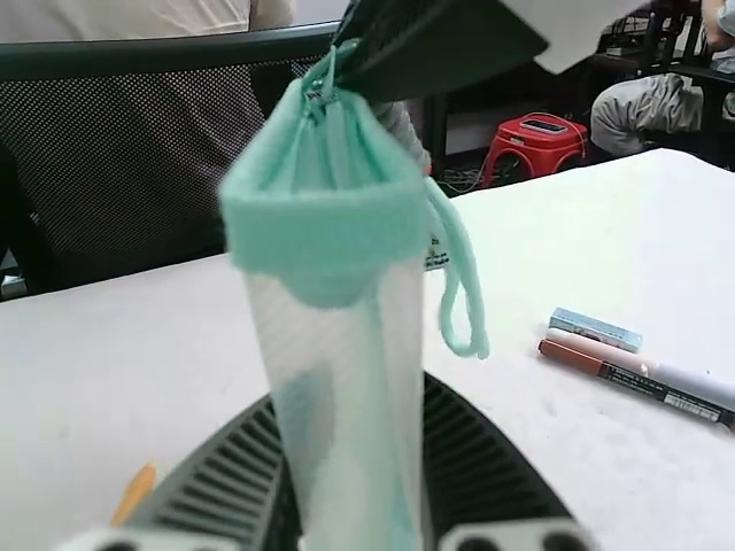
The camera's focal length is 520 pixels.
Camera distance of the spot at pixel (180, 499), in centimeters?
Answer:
I'd estimate 10.7 centimeters.
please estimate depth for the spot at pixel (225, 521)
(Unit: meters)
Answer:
Somewhere near 0.103 meters.
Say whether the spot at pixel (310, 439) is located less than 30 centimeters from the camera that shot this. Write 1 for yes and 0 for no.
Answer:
1
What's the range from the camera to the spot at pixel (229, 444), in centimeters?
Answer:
12.5 centimeters from the camera.
